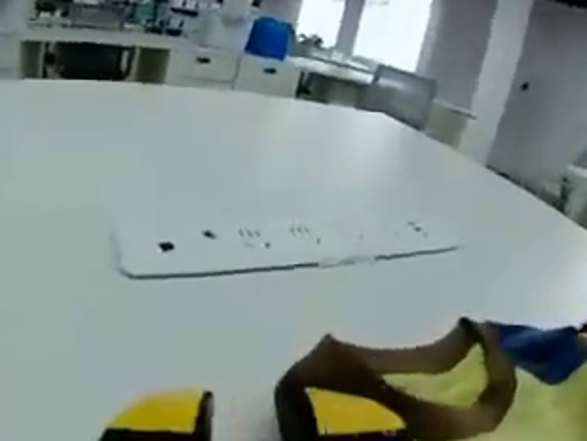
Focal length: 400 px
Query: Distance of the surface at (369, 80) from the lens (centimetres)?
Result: The surface at (369, 80) sits about 276 centimetres away.
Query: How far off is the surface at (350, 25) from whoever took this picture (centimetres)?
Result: It's roughly 601 centimetres from the lens.
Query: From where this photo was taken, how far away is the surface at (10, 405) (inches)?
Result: About 5 inches.
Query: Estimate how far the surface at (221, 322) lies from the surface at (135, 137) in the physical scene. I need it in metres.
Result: Just about 0.30 metres.
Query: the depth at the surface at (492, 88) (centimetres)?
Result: Looks like 383 centimetres.
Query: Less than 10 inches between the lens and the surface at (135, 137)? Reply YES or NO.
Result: NO
